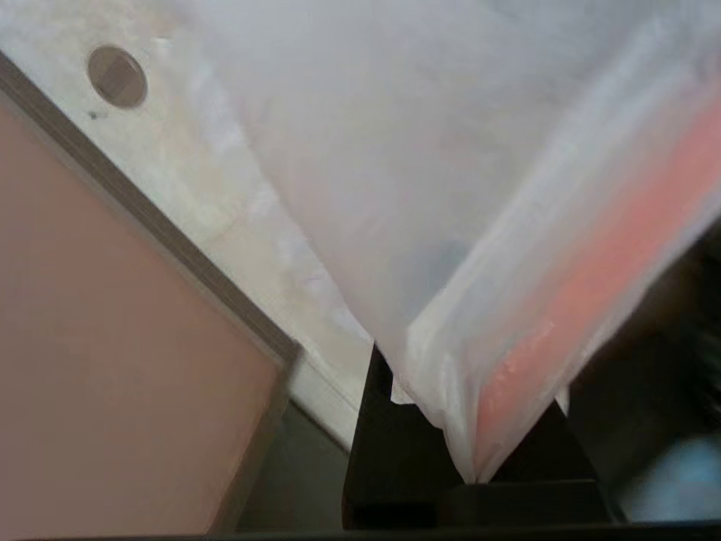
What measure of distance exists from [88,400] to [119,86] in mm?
321

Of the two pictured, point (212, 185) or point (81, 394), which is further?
point (212, 185)

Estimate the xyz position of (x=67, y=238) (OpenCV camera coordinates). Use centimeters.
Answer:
(-28.1, -3.1, 48.7)

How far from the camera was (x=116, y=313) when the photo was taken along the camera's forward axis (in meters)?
0.488

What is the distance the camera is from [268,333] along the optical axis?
0.631m

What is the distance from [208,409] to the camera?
51.8cm

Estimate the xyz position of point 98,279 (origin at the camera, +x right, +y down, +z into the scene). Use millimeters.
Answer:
(-254, 9, 489)

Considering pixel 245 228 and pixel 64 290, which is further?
pixel 245 228

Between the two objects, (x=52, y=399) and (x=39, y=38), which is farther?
(x=39, y=38)

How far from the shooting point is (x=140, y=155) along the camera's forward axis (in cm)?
56.5

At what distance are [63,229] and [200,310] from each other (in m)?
0.156

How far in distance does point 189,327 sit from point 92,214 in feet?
0.494

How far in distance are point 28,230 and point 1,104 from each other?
141 mm

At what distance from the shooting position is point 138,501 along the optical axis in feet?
1.390

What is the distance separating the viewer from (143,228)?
0.562 m

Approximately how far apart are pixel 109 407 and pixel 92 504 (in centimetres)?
7.9

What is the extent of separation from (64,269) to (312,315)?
0.277 meters

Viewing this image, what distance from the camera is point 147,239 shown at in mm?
557

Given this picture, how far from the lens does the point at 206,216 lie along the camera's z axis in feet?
1.926

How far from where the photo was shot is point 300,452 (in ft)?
2.262

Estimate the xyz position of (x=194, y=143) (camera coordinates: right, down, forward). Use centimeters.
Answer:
(-18.1, -13.9, 54.7)
